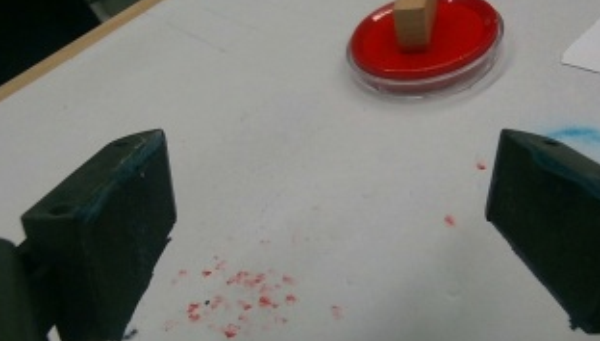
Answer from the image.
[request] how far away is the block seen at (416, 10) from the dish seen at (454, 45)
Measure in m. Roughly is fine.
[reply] 0.03
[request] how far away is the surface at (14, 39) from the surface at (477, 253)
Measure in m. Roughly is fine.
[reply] 1.82
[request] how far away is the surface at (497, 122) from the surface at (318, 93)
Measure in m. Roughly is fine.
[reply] 0.09
